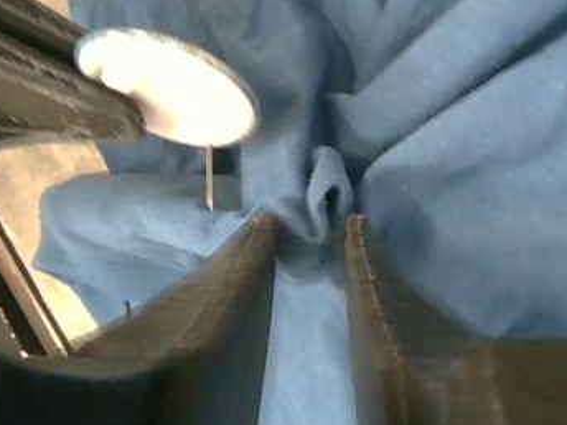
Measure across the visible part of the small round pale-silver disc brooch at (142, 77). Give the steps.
Real size ~ 4.4 cm
Opposite edges: (74, 50), (256, 123)
Apparent size = sqrt((256 - 74)**2 + (123 - 50)**2) = 196 px
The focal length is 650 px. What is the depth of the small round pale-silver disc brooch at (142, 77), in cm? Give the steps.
Depth = focal length * real size / apparent size = 650 * 4.4 / 196 = 14.6 cm
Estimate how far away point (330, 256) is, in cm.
16.9
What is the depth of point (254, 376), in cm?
10.8
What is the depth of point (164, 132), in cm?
16.4
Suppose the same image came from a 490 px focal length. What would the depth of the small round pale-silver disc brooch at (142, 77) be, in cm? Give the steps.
Depth = focal length * real size / apparent size = 490 * 4.4 / 196 = 11.0 cm
